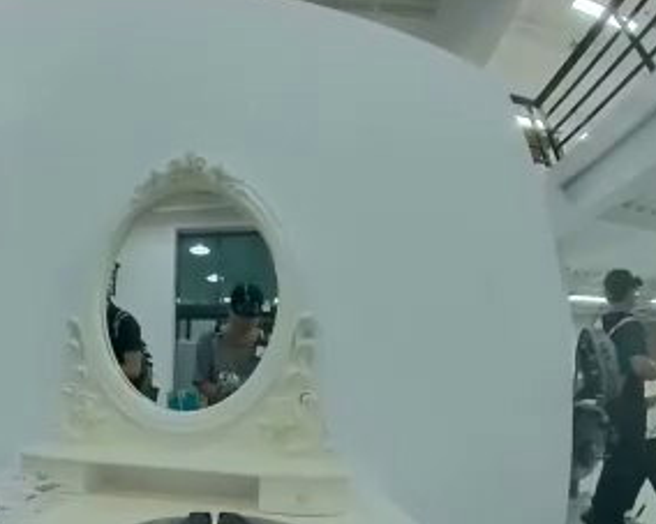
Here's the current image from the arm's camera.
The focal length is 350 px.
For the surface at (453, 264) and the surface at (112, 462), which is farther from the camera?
the surface at (453, 264)
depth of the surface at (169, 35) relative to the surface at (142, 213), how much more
24.6 centimetres
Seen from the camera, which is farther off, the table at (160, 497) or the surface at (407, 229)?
the surface at (407, 229)
